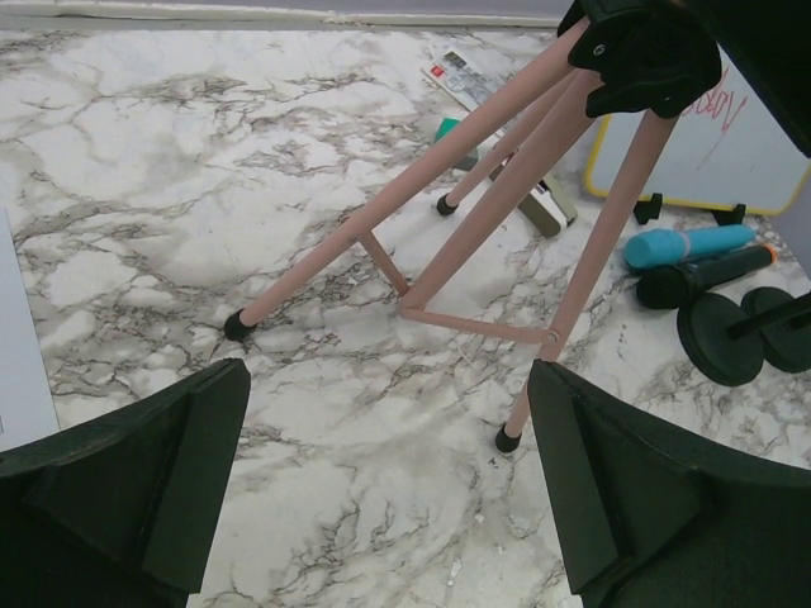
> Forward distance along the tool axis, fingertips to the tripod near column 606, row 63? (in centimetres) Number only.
11.3
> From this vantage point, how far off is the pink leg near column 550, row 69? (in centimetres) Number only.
20.5
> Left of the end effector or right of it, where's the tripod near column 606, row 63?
right
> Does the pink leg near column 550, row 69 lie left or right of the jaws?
right
